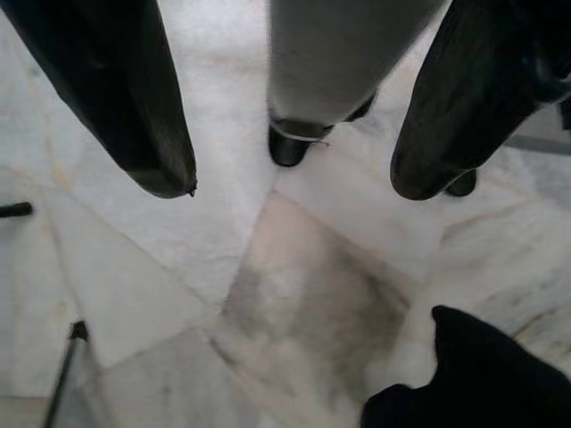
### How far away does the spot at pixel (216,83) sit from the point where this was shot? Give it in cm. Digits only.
58.5

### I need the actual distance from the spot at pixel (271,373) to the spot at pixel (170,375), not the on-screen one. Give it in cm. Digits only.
16.8

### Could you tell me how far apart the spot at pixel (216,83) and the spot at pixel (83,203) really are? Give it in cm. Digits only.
29.5

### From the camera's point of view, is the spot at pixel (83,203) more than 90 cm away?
No

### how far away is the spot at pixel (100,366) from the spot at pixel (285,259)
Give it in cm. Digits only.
35.7

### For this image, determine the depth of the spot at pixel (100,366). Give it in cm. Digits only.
59.8

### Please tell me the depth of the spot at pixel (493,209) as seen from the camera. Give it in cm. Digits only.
60.9

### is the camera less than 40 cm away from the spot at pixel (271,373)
No

